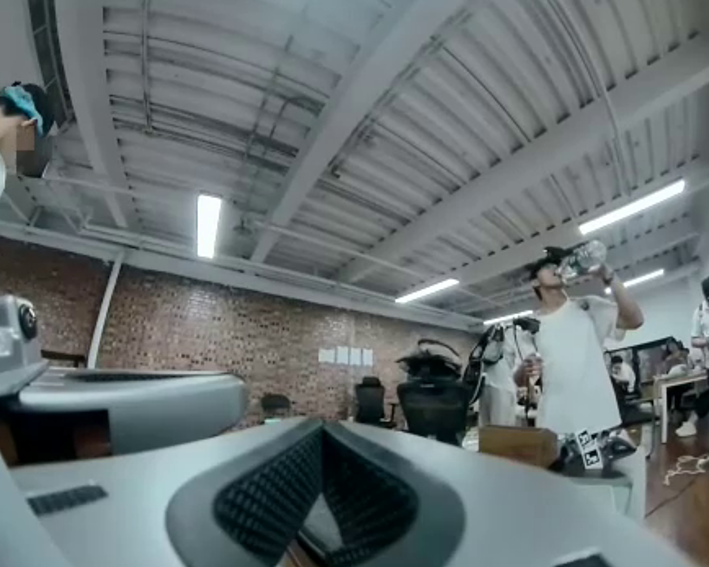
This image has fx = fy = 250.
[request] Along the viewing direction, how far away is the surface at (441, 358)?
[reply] 1.48m
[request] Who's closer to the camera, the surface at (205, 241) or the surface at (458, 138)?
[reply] The surface at (458, 138)
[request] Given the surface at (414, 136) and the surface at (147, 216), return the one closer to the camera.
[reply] The surface at (414, 136)
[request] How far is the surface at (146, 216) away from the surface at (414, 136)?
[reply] 3.48m
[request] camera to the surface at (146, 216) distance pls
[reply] 2.65m
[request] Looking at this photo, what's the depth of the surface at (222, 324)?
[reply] 3.31m
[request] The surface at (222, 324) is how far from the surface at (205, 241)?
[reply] 1.51m
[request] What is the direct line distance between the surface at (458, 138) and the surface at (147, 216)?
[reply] 3.85m
